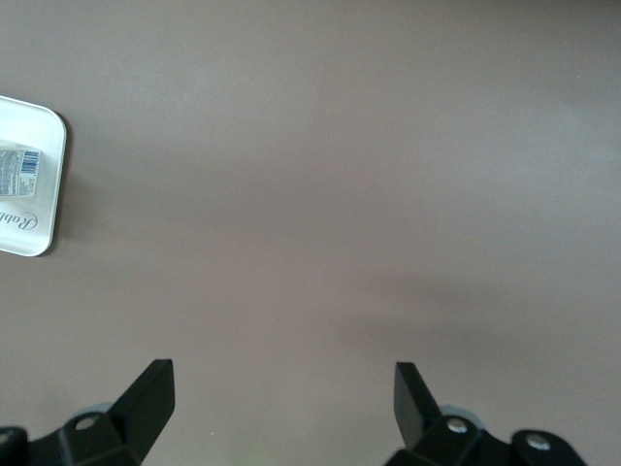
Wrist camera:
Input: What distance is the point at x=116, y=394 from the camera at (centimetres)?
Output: It's 60.9 cm away.
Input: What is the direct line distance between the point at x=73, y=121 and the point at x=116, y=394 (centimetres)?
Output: Straight line: 43.1 cm.
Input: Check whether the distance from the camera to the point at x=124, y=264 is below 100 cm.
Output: Yes.
